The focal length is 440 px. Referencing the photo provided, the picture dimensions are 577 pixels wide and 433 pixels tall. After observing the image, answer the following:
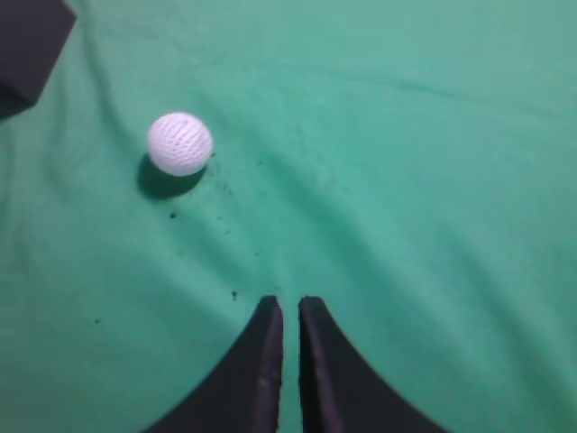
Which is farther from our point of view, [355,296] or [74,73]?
[74,73]

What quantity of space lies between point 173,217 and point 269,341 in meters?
0.215

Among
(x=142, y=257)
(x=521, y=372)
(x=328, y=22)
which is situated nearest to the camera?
(x=521, y=372)

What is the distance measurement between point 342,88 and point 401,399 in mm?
261

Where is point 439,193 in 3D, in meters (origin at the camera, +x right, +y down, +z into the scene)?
(0.094, -0.004, 0.280)

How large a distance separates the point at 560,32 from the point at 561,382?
228 mm

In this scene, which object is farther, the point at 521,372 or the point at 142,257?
the point at 142,257

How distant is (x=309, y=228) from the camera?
0.921 feet

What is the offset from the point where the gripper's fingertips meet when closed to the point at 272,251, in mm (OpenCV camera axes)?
(-10, 7, 157)

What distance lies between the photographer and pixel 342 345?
3.52 inches

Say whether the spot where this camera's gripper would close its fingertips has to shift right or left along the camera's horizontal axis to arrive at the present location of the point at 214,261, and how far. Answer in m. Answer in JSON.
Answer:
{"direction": "left", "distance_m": 0.047}

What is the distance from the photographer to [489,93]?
298mm

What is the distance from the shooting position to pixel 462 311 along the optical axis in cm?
25.9

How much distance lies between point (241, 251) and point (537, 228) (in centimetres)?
18.1

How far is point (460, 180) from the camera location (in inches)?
11.09

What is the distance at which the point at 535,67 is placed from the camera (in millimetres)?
302

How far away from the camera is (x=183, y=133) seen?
0.887 ft

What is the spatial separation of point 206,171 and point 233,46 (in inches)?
3.93

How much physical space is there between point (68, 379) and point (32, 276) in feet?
0.230

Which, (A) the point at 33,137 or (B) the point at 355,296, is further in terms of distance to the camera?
(A) the point at 33,137

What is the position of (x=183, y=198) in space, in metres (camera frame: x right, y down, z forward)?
(-0.071, -0.001, 0.294)

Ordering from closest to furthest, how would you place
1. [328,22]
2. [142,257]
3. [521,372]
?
[521,372]
[142,257]
[328,22]

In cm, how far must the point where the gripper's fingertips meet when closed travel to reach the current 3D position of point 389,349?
15.9

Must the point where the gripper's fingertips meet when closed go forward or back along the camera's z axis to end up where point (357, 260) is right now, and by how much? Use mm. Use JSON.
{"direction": "forward", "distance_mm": 151}

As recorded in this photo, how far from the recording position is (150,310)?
27.4 centimetres

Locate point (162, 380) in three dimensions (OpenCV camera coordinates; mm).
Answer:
(-75, 105, 261)

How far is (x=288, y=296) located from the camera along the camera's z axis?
0.269 metres
